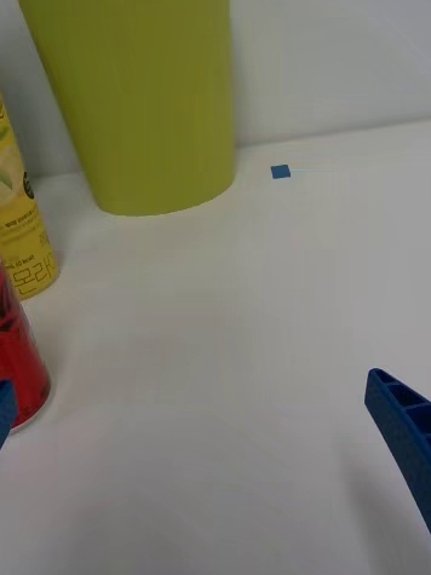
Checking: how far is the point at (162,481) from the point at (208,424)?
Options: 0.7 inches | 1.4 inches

1.4 inches

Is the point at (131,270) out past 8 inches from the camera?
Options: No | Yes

Yes

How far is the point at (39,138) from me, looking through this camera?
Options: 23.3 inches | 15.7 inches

23.3 inches

